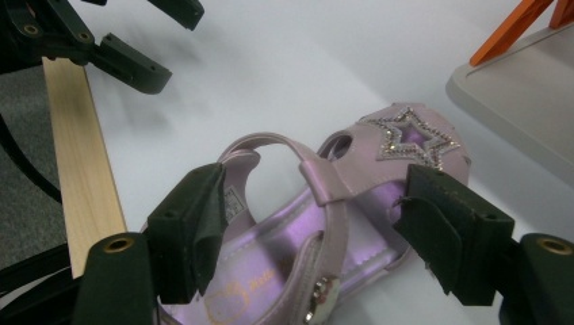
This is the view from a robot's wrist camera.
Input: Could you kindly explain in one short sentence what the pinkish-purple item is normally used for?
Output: It is a sandal, normally worn on the foot.
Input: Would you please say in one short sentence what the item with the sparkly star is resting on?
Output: It is resting on a white tabletop.
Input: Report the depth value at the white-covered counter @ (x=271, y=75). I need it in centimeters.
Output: About 24.2cm.
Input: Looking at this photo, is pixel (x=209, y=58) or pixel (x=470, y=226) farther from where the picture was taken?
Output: Pixel (x=209, y=58).
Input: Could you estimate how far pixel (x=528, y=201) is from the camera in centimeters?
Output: About 17.0cm.
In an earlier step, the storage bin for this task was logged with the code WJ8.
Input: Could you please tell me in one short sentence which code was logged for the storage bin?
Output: The storage bin was logged with the code WJ8.
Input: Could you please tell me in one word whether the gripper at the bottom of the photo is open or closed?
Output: Open
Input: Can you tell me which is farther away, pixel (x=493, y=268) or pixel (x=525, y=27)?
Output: Pixel (x=525, y=27).
